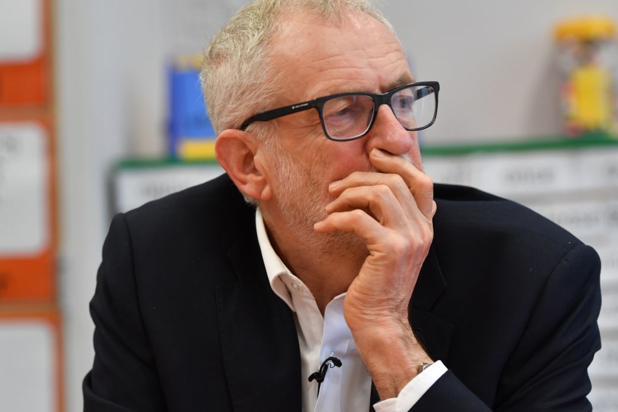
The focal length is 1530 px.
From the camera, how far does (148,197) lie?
5.39 meters

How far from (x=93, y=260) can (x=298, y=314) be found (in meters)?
2.73

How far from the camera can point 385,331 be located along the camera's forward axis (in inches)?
101

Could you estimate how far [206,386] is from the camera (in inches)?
109

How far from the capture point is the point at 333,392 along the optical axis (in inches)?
108

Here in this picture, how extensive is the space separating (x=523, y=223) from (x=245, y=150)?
0.55 meters

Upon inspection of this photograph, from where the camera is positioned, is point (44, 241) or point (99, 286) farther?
point (44, 241)

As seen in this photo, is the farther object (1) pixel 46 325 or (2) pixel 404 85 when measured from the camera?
(1) pixel 46 325

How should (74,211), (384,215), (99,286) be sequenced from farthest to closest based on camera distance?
(74,211) > (99,286) > (384,215)

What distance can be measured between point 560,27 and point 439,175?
853mm

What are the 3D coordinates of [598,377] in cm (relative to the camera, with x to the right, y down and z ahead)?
(94, 56, 500)

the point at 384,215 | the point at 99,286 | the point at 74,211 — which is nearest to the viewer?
the point at 384,215

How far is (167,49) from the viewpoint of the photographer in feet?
20.9

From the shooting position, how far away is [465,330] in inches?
108

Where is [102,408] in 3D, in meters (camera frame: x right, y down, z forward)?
(-0.38, 0.37, 2.77)

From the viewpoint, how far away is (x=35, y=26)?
18.0 feet

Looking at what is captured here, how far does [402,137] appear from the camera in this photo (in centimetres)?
264

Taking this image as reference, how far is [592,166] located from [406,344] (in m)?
2.58

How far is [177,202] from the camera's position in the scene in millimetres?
3150

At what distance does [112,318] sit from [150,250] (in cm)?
17

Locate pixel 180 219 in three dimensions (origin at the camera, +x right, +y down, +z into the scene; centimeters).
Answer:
(-26, 3, 308)

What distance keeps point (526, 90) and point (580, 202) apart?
0.93 m

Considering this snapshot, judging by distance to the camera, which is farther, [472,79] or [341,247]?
[472,79]
